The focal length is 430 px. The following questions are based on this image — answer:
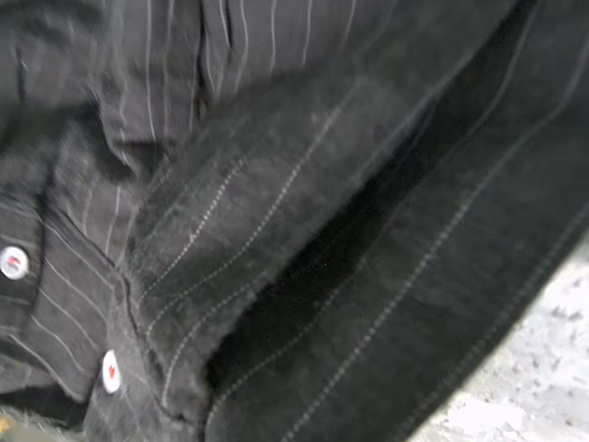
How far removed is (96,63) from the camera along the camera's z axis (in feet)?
0.527

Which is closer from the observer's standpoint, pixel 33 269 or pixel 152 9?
pixel 152 9

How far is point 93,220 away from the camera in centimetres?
15.6

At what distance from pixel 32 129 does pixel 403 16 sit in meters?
0.145

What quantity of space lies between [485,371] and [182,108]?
0.123 meters

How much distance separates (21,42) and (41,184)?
2.42 inches

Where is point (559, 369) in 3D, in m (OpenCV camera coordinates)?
(0.068, 0.037, 0.132)

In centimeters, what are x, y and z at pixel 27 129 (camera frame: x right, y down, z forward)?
(-11.2, -3.7, 16.2)

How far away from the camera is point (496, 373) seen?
14.1 cm

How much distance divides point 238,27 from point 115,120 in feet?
0.190

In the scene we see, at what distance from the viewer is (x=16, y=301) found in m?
0.168

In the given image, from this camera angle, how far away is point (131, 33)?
13.6cm

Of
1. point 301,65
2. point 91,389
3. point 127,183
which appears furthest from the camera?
point 91,389

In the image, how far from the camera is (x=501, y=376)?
0.141 meters

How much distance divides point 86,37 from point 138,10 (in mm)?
45

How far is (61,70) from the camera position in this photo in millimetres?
167

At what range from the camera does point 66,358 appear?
0.174 metres

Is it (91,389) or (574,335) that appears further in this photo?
(91,389)

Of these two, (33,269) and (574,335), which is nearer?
(574,335)

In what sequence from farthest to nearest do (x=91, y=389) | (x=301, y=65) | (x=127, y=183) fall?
(x=91, y=389) → (x=127, y=183) → (x=301, y=65)

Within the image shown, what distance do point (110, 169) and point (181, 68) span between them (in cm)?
4.6

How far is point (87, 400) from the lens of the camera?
0.587 ft

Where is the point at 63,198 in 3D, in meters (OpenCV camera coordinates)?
(-0.096, -0.009, 0.162)
